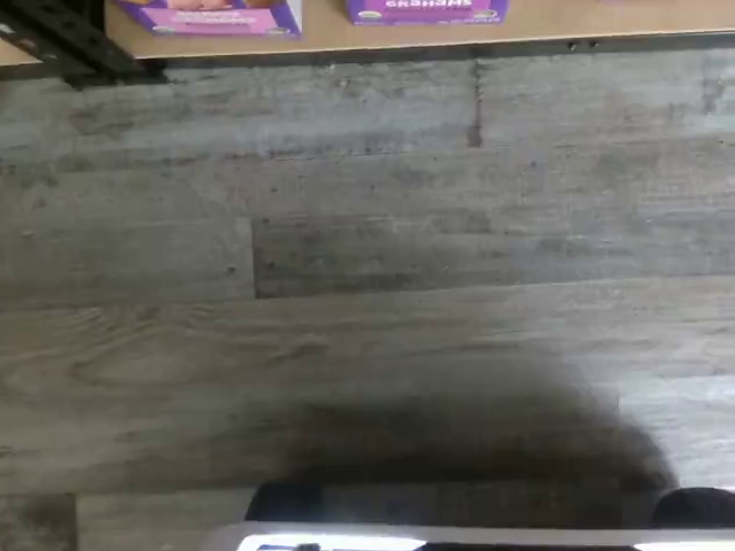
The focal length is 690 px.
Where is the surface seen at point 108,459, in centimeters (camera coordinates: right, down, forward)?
(-28.3, 18.1, 73.4)

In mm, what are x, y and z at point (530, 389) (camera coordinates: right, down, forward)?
(156, 104, 707)

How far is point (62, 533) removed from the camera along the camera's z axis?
73.7cm

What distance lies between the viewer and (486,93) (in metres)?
0.709

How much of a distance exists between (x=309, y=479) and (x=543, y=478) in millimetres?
240

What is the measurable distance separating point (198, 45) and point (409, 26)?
0.648 feet

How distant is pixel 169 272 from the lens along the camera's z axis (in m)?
0.729

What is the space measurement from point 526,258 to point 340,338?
8.18 inches

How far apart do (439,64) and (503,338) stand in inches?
11.31

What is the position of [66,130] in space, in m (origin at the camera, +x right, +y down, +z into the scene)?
(-0.328, -0.166, 0.735)

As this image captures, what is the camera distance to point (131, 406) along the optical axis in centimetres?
73.3

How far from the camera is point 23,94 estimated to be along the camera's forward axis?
0.738 meters

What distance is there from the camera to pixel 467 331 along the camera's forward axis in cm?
71.0

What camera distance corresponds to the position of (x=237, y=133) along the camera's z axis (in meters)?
0.724

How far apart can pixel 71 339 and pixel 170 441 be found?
0.493 feet

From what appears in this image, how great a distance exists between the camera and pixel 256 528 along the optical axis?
0.464 meters

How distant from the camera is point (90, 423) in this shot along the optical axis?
0.735 meters

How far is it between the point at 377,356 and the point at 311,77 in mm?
297
